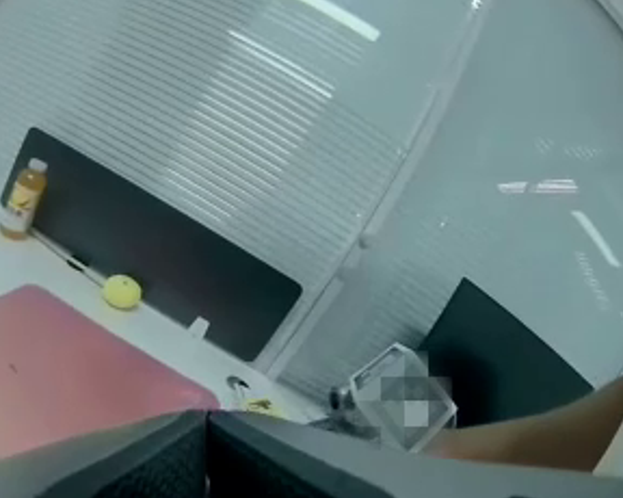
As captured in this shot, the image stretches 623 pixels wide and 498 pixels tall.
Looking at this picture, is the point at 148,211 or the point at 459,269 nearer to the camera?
the point at 148,211

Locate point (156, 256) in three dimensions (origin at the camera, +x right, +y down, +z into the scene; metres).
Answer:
(-0.351, 0.017, 0.694)

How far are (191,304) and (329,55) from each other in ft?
2.248

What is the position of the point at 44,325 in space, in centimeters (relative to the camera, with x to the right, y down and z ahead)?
(-42.5, 13.0, 40.7)

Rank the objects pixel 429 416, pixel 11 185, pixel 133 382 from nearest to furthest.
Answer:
1. pixel 429 416
2. pixel 133 382
3. pixel 11 185

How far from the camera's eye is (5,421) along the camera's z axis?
0.232 metres

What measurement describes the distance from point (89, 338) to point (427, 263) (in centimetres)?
78.4

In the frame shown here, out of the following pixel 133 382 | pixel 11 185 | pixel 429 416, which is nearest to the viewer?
pixel 429 416

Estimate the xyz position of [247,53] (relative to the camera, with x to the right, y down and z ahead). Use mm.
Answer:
(-128, -468, 708)

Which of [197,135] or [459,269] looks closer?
[197,135]

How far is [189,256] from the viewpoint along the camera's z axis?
707 mm

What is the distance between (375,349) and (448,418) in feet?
2.043

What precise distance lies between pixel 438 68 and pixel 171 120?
677 mm

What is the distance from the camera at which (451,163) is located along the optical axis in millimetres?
834

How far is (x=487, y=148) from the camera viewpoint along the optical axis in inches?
33.42

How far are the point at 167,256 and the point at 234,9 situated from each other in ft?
2.068

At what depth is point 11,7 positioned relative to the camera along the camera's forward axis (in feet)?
1.784

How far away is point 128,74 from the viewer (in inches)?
25.79

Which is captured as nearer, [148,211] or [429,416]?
[429,416]

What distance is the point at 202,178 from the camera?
28.43 inches

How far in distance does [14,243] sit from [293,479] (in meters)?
0.802

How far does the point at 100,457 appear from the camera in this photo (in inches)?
2.33

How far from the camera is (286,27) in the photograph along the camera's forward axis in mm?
718
